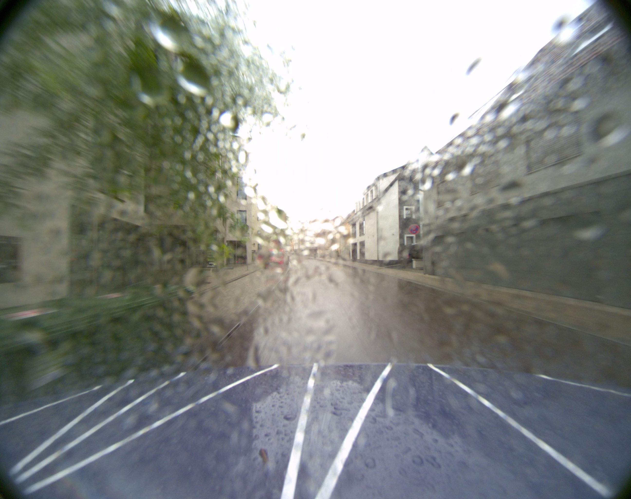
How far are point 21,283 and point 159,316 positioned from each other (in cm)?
503

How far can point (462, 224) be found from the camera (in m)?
9.97

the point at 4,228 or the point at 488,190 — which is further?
the point at 488,190

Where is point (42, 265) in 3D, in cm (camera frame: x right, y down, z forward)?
(-648, 31, 524)

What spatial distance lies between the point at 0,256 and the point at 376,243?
2106 cm

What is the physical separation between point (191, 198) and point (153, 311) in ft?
7.96

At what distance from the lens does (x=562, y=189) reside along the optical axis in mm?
6295

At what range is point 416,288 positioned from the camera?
9579 millimetres

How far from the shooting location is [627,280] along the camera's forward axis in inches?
197

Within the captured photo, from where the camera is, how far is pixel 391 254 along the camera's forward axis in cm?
2075

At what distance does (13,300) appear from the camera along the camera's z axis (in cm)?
454

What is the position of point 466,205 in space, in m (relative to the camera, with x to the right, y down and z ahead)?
(6.71, -2.06, 9.92)

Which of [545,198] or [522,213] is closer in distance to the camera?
[545,198]

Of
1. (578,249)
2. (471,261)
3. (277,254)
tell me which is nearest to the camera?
(578,249)

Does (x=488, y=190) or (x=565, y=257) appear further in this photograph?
(x=488, y=190)

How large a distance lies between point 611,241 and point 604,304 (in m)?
1.52

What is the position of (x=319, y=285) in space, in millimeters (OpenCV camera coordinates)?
(114, 1613, 10599)

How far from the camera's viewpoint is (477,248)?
941 cm

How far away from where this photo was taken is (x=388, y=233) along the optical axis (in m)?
20.8

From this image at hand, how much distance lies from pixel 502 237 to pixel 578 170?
2.83 meters

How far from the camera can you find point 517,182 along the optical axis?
24.9 feet

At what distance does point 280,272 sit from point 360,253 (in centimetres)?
1293

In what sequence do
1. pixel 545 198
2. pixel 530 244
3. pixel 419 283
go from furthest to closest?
1. pixel 419 283
2. pixel 530 244
3. pixel 545 198
